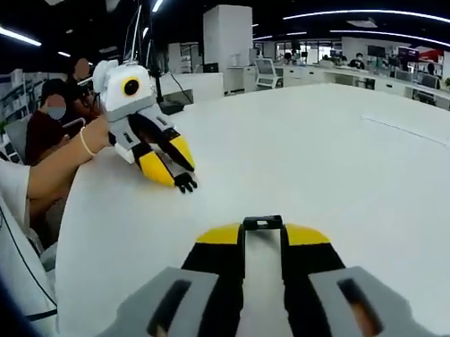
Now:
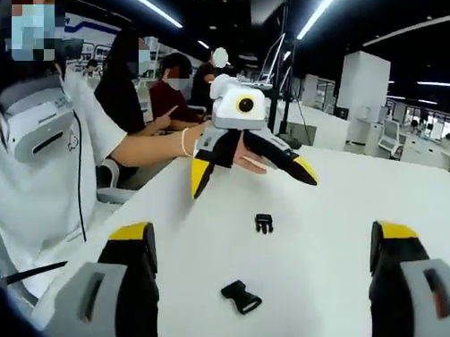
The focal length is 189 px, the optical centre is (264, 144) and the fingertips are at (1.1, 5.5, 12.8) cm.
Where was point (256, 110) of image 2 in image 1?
[142, 88]
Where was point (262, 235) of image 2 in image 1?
[189, 194]
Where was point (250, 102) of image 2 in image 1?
[134, 82]
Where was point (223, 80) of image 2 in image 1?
[103, 68]
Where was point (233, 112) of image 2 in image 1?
[121, 99]
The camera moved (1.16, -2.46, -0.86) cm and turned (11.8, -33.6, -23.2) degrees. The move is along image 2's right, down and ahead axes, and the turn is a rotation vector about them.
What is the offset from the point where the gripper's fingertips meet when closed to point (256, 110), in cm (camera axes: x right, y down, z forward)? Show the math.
Match in image 1: (142, 88)
Lens distortion: too large to triangulate
Depth by eye ≈ 28.1 cm
Right of the camera = (x − centre x) × depth / focal length = (256 − 264) × 28.1 / 189 = -1.2 cm
Down from the camera = (y − centre y) × depth / focal length = (110 − 144) × 28.1 / 189 = -5.1 cm
Offset = (right, down, depth) − fingertips = (-1.2, -5.1, 28.1) − (1.1, 5.5, 12.8) = (-2.3, -10.6, 15.3) cm
Between the fingers? no
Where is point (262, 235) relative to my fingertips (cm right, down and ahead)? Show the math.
Match in image 1: (189, 194)
Lens distortion: too large to triangulate
Depth by eye ≈ 19.8 cm
Right of the camera ≈ -0.2 cm
Down from the camera ≈ 10.4 cm
Offset = (right, down, depth) − fingertips = (-0.2, 10.4, 19.8) − (1.1, 5.5, 12.8) = (-1.3, 4.9, 7.0) cm
Between the fingers? no
